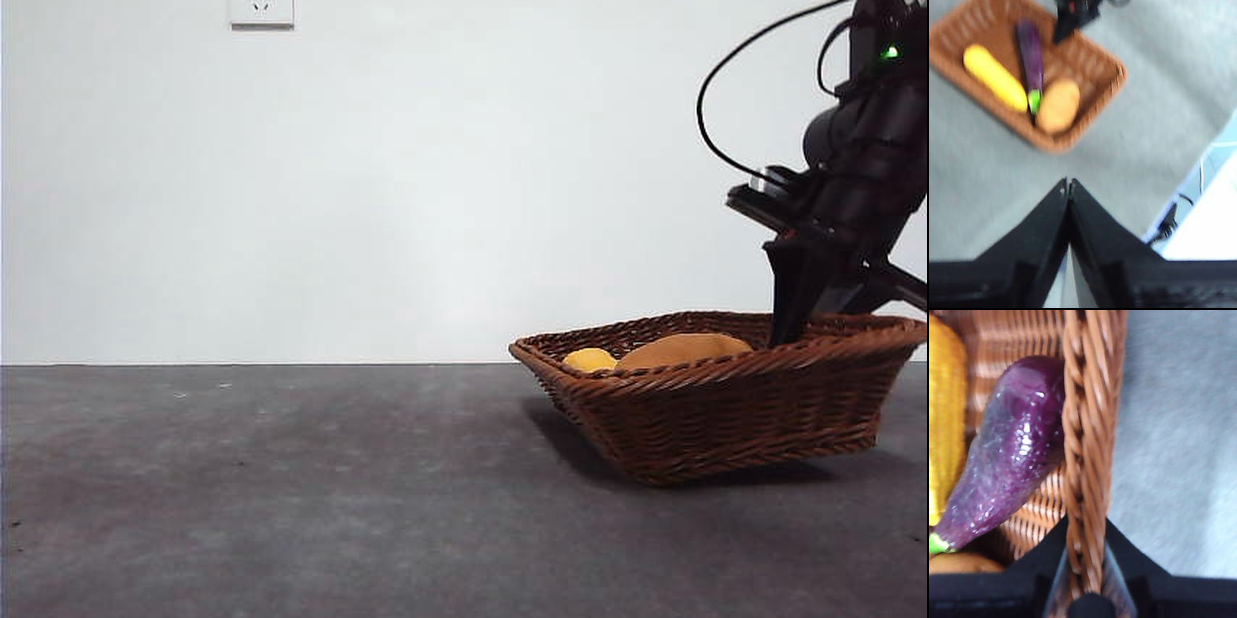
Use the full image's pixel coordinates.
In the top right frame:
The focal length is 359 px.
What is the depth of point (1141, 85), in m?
0.679
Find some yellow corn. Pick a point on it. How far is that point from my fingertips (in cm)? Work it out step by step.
Where the fingertips would meet: at (1068, 190), depth ≈ 13.3 cm
Yellow corn: at (994, 75), depth ≈ 57.7 cm
Ahead = object depth - fingertip depth = 57.7 - 13.3 = 44.4 cm
Right of the fingertips ≈ -11.8 cm
Down from the fingertips ≈ -9.4 cm
Straight-line distance = sqrt(ahead^2 + right^2 + down^2) = sqrt(44.4^2 + (-11.8)^2 + (-9.4)^2) = 46.9 cm
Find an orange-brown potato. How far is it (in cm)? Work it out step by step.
Position in the image: (1058, 106)
Opposite edges: (1041, 101), (1078, 112)
Size in pixels = sqrt((1078 - 1041)^2 + (112 - 101)^2) = 39 px
Actual size ≈ 6.2 cm
Distance from the camera = focal length * actual size / size in pixels = 359 * 6.2 / 39 = 57.1 cm
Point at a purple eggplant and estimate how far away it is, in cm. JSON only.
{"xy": [1030, 57], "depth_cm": 62.1}
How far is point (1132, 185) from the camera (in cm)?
57.1
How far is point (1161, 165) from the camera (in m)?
0.599
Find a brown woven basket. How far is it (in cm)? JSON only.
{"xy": [934, 54], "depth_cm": 56.2}
